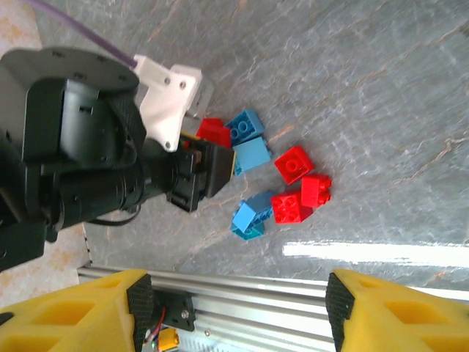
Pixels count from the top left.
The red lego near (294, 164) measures 3.6 cm across.
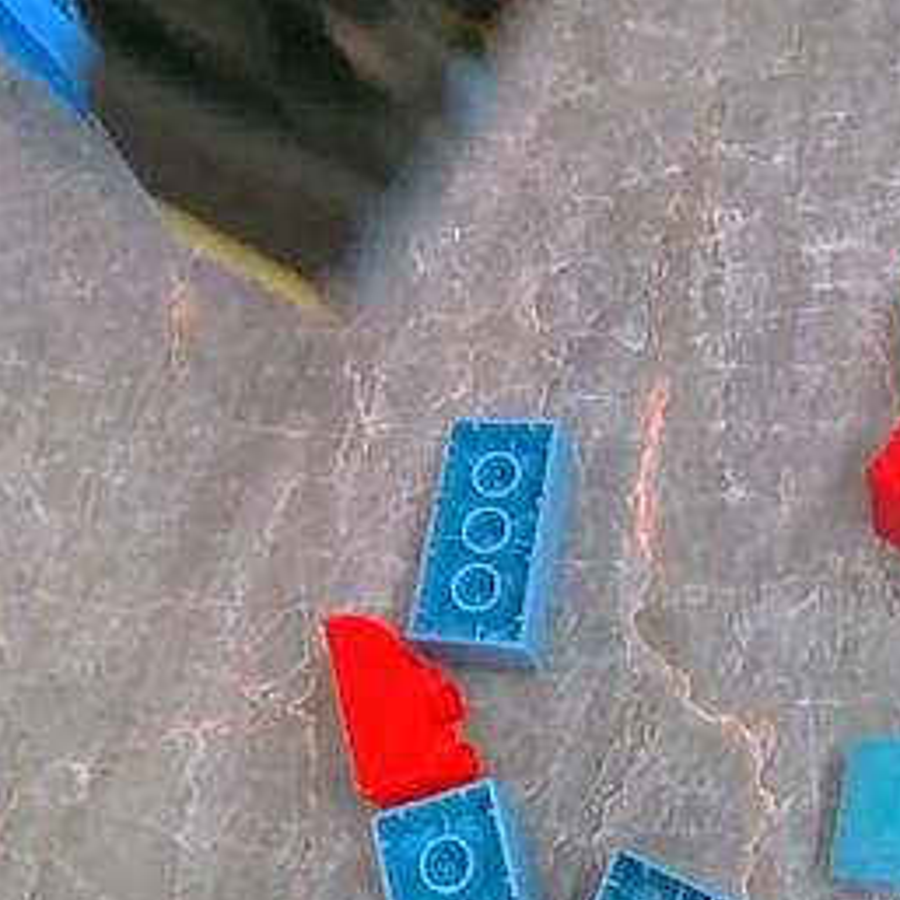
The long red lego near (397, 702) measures 3.0 cm across.
